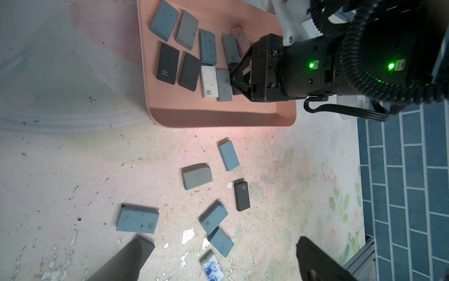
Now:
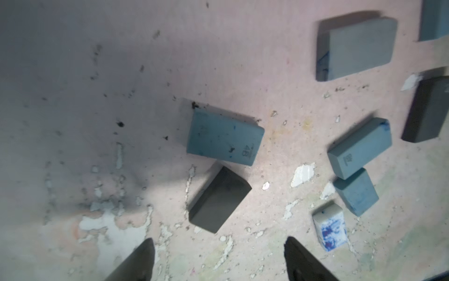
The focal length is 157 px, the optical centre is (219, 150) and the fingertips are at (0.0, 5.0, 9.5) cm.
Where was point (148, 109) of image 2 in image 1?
[97, 210]
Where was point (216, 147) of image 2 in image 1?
[133, 225]
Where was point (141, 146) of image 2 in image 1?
[88, 230]
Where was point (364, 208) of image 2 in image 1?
[227, 251]
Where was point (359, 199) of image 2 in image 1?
[221, 245]
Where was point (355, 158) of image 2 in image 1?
[211, 222]
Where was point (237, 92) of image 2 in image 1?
[146, 197]
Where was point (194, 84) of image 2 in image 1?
[123, 196]
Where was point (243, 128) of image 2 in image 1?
[147, 214]
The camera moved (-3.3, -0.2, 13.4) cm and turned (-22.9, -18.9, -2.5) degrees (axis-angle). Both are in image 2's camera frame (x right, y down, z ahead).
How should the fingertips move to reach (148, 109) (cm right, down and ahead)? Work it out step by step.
Match in image 1: (97, 210)
Lens distortion: small, but non-square pixels can throw off triangulation
Depth ≈ 8.5 cm
Right of the camera = (x - centre x) * depth / focal length = (148 - 219) * 8.5 / 157 = -3.8 cm
Down from the camera = (y - centre y) * depth / focal length = (109 - 150) * 8.5 / 157 = -2.2 cm
Offset = (right, down, depth) - fingertips = (-3.8, -2.2, 8.5) - (0.0, 5.0, 9.5) = (-3.8, -7.2, -1.0) cm
Would the fingertips close on that exact spot? no
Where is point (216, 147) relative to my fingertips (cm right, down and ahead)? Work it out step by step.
Match in image 1: (133, 225)
Lens distortion: small
Without the rotation = (133, 225) rotated by (22.9, 18.9, 2.5) degrees = (195, 151)
Parallax in x = 195 - 216 = -21 px
Pixels from centre = 195 - 219 = -24 px
Depth = (focal length * move right - pixels from centre * move ahead) / parallax = (157 * (-3.3) - (-24) * 13.4) / (-21) = (-518.1 - (-321.6)) / (-21) = -196.5 / (-21) = 9.4 cm
Right of the camera = (x - centre x) * depth / focal length = (216 - 219) * 9.4 / 157 = -0.2 cm
Down from the camera = (y - centre y) * depth / focal length = (147 - 150) * 9.4 / 157 = -0.2 cm
Offset = (right, down, depth) - fingertips = (-0.2, -0.2, 9.4) - (0.0, 5.0, 9.5) = (-0.2, -5.2, -0.1) cm
Would the fingertips close on that exact spot? no
